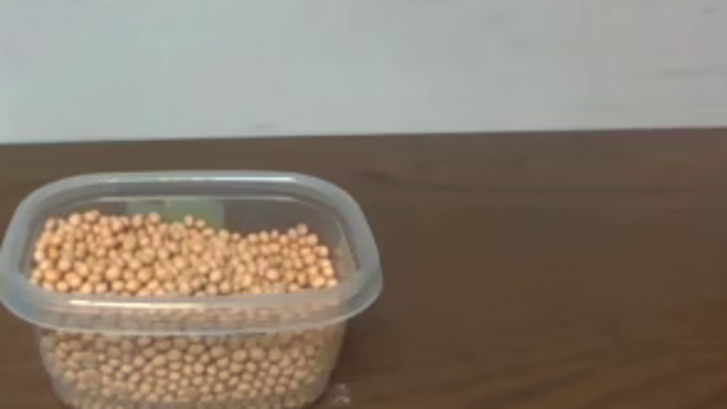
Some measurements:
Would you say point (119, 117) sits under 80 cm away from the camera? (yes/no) yes
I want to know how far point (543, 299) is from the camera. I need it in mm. approximately 458 mm
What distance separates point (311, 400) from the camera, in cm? approximately 35 cm
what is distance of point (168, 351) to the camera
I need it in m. approximately 0.31 m
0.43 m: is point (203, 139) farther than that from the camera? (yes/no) yes
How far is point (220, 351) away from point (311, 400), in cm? approximately 6 cm
